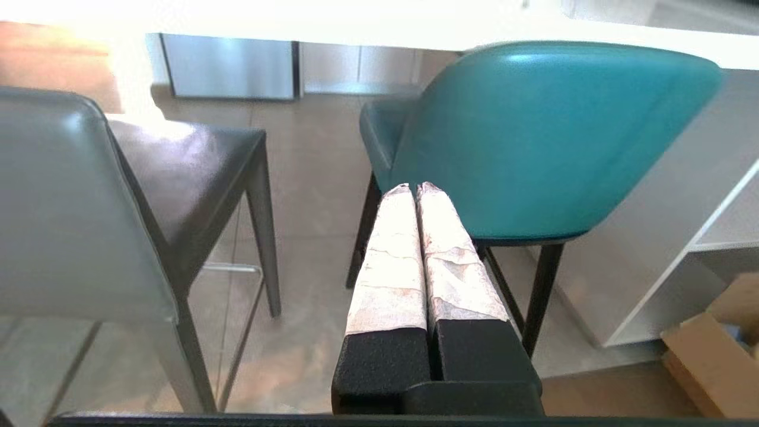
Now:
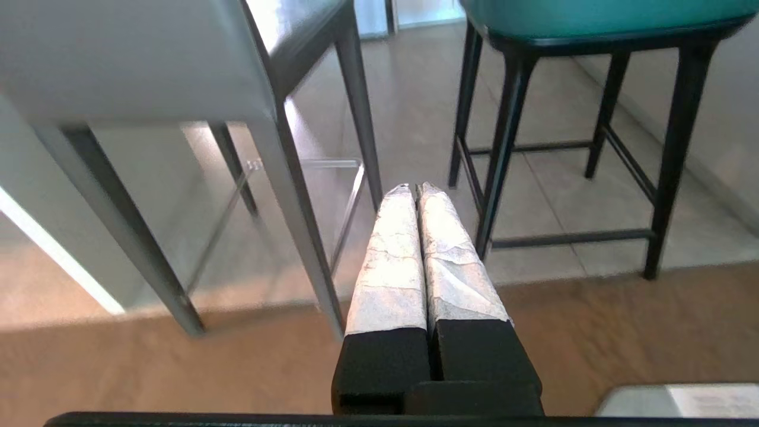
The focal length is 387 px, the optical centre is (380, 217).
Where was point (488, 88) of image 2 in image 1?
hidden
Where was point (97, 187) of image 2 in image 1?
out of view
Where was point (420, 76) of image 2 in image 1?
[322, 153]
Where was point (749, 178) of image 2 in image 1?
[588, 305]
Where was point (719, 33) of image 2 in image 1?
[570, 236]
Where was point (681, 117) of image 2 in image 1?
[544, 278]
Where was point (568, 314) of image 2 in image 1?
out of view
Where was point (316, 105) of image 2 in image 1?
hidden
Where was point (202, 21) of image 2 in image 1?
[100, 251]
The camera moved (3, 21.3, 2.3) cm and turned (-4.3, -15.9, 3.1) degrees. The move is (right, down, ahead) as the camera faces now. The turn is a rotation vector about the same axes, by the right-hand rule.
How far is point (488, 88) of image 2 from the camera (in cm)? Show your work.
Match in image 1: hidden, so can't triangulate
Depth by eye ~ 158.8 cm
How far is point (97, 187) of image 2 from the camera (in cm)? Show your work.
Match in image 1: out of view, so can't triangulate
Depth by eye ~ 59.2 cm
